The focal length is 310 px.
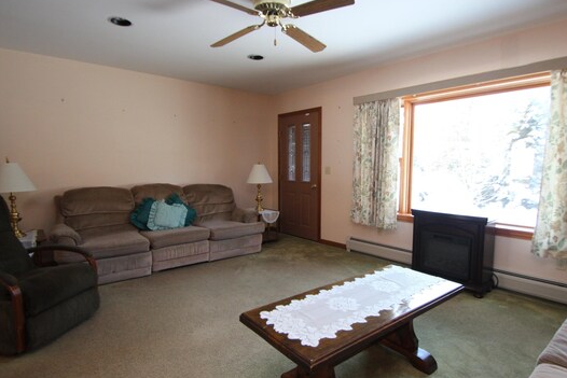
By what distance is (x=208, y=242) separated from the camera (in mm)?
4023

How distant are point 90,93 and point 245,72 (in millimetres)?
1986

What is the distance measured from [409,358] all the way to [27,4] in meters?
3.83

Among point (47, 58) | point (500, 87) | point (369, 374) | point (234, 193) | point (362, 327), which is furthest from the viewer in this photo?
point (234, 193)

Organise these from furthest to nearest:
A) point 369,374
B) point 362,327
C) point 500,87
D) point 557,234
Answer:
1. point 500,87
2. point 557,234
3. point 369,374
4. point 362,327

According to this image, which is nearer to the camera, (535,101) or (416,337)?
(416,337)

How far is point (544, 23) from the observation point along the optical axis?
276 centimetres

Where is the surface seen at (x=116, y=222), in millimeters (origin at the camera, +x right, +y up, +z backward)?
(-2096, -429, -4024)

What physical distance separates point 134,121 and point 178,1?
2397 millimetres

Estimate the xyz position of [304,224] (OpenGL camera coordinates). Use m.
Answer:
(0.36, -0.61, -5.29)

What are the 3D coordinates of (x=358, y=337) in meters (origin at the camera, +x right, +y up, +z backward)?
(0.36, -0.71, -1.48)

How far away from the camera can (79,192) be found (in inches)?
152

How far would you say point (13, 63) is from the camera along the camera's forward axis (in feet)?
11.9

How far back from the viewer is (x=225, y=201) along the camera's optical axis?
4.91 m

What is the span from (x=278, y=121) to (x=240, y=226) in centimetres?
233

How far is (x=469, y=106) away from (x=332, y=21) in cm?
192

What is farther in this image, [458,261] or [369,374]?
[458,261]

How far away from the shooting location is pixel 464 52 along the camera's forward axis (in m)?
3.29

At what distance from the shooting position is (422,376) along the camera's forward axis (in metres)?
1.87

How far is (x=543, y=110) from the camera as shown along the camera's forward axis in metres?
3.00

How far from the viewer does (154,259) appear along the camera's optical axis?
11.9 feet

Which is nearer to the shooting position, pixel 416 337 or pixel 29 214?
pixel 416 337

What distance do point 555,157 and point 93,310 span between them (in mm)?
4176
